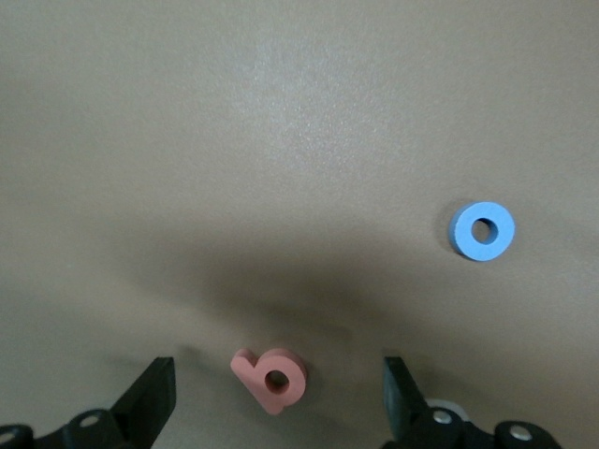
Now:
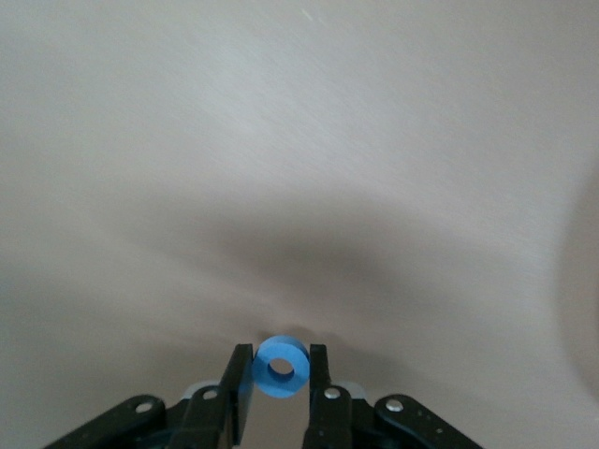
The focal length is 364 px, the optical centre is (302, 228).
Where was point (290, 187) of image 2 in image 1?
out of view
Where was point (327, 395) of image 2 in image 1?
on the gripper
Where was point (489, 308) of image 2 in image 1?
out of view
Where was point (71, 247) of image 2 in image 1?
[190, 51]
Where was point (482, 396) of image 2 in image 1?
out of view
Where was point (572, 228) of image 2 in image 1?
out of view
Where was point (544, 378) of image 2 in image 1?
out of view
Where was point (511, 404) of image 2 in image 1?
out of view
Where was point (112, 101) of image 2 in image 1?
out of view
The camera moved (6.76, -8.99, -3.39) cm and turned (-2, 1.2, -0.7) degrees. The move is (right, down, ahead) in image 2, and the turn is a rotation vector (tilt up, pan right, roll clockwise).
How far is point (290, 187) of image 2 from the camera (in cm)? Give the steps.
Same point in image 1: out of view, so can't triangulate
Depth by eye ~ 17.5 cm
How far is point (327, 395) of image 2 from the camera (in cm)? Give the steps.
Same point in image 1: it moves with the camera, so can't triangulate
Depth by eye ~ 11.6 cm
